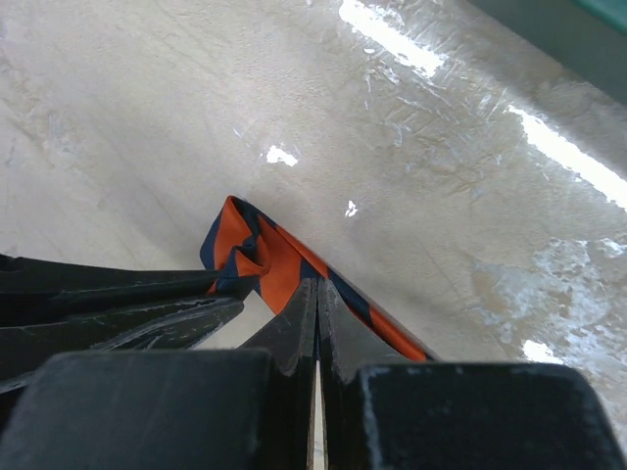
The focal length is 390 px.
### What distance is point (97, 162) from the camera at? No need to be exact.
approximately 24 cm

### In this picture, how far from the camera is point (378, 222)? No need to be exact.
approximately 18 cm

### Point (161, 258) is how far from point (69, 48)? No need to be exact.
approximately 14 cm

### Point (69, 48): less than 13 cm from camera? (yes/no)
no

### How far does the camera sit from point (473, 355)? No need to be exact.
approximately 18 cm

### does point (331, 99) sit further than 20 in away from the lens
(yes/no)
no

